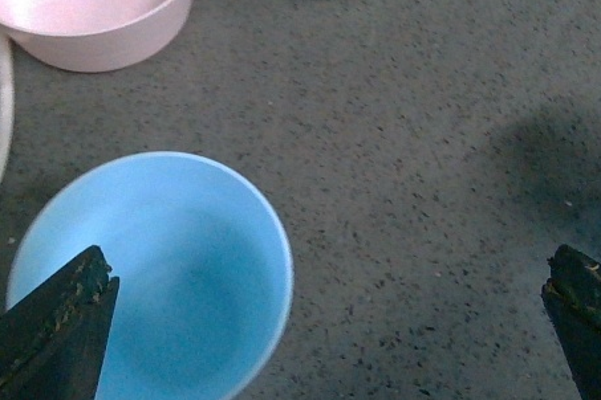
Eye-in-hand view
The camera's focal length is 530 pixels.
Prompt: Lining up with the blue cup @ (169,339) — what's the left/right and up/down move for the gripper?
(1) 51 millimetres left; 108 millimetres down
(2) 51 millimetres right; 108 millimetres up
(3) 51 millimetres right; 108 millimetres down
(4) 51 millimetres left; 108 millimetres up
Response: (1)

Prompt: Tell me the distance from the viewpoint to the blue cup @ (169,339).
(1) 458 millimetres
(2) 215 millimetres
Response: (2)

